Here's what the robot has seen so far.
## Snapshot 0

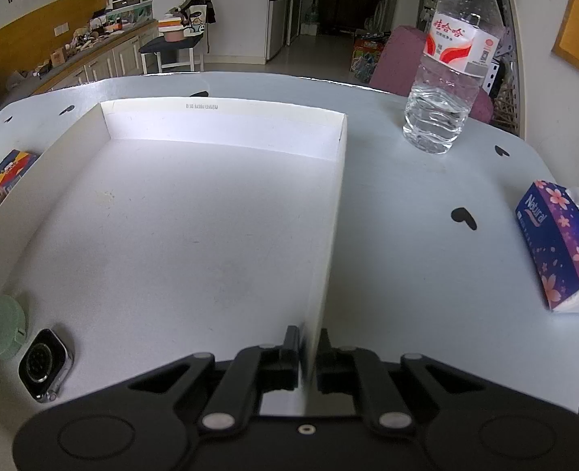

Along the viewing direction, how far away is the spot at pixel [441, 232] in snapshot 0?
221 mm.
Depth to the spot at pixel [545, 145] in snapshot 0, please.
338 mm.
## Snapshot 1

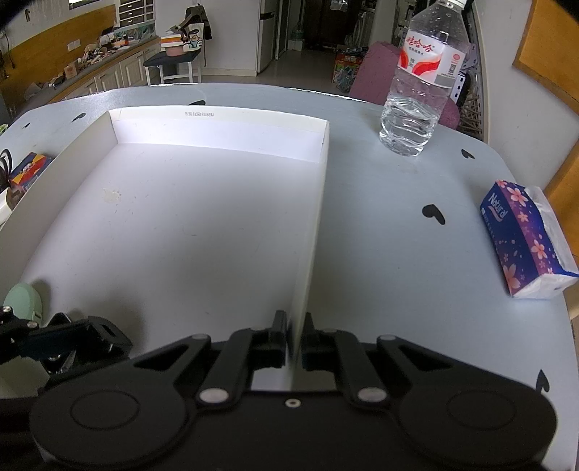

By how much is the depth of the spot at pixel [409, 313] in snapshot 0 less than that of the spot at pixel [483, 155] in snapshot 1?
165 mm.
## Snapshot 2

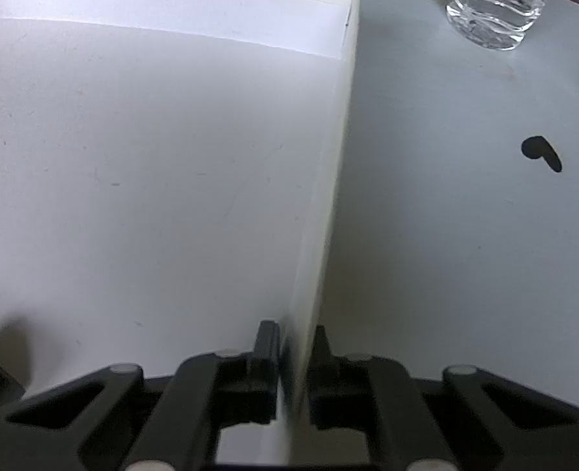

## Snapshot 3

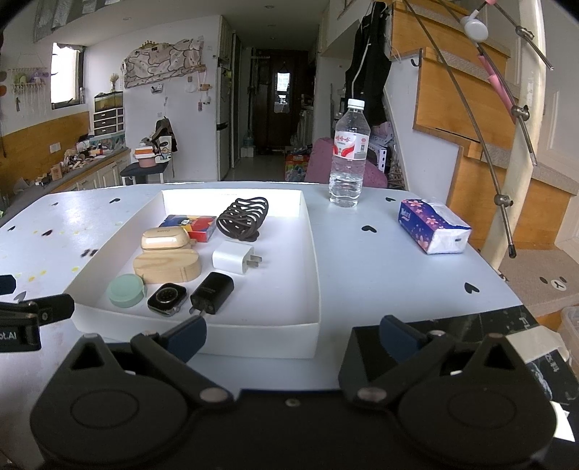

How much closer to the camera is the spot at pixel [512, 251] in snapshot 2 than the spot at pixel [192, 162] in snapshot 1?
46 mm.
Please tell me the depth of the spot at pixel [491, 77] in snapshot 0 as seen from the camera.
497 mm.
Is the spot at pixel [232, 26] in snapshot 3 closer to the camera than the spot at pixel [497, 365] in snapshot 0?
No.
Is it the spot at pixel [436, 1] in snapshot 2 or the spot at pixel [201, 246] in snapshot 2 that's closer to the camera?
The spot at pixel [201, 246] in snapshot 2.
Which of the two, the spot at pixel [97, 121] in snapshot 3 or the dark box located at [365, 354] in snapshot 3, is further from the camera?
The spot at pixel [97, 121] in snapshot 3.
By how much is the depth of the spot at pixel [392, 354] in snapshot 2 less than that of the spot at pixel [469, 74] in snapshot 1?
294 mm.
